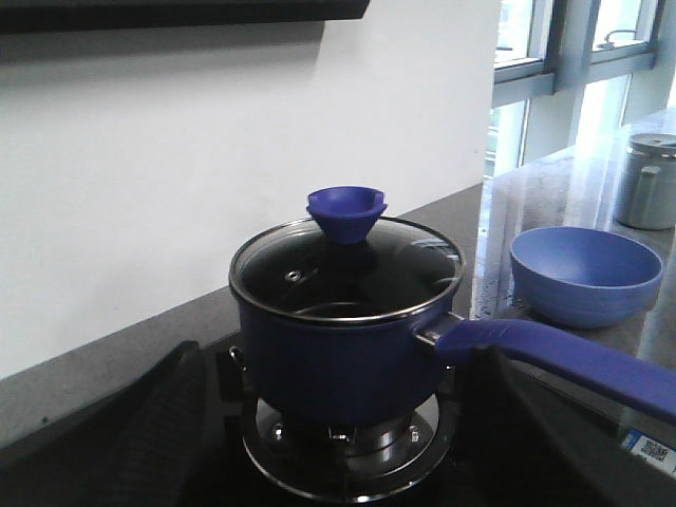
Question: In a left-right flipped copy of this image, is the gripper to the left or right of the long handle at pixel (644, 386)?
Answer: Right.

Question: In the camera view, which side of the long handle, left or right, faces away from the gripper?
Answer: Right.

